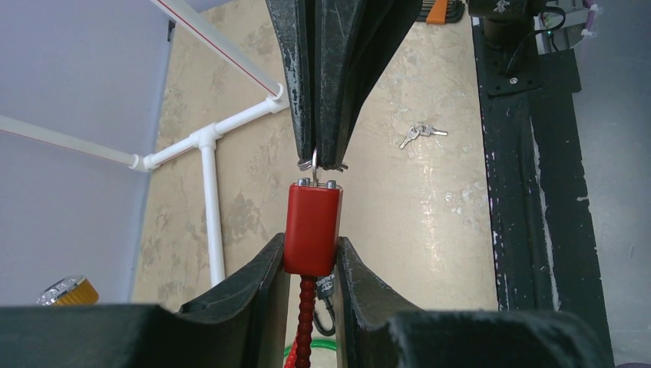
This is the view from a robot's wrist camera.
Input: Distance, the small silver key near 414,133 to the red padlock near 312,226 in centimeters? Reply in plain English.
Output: The vector from the small silver key near 414,133 to the red padlock near 312,226 has a length of 44.6 cm.
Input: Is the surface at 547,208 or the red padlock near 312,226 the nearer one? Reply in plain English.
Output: Of the surface at 547,208 and the red padlock near 312,226, the lower depth value goes to the red padlock near 312,226.
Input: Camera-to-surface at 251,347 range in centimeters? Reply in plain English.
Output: The scene depth at the surface at 251,347 is 7.3 cm.
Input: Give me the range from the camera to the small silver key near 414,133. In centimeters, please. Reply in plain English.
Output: The scene depth at the small silver key near 414,133 is 52.3 cm.
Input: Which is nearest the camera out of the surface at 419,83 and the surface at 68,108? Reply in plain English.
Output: Of the surface at 419,83 and the surface at 68,108, the camera is closer to the surface at 419,83.
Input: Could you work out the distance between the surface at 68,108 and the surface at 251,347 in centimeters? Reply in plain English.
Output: The surface at 68,108 and the surface at 251,347 are 77.8 cm apart.
